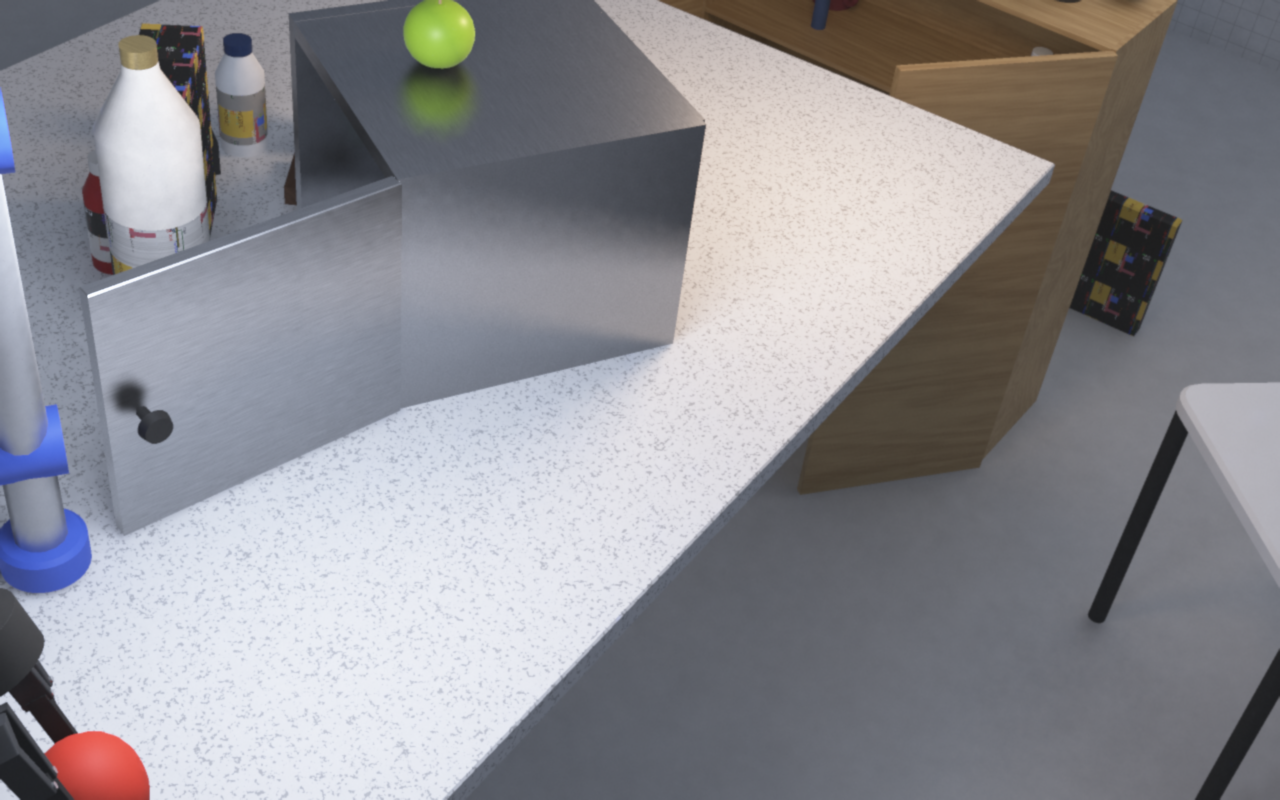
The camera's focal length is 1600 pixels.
Question: From where this photo was taken, how far away is the bottle at 241,98 in m?
Answer: Approx. 1.71 m

Question: From where this photo was taken, how far away is the point at 422,482 in m?
Answer: Approx. 1.41 m

Question: How far does the point at 406,194 lie from the point of view of this shot in m?
Answer: Approx. 1.32 m

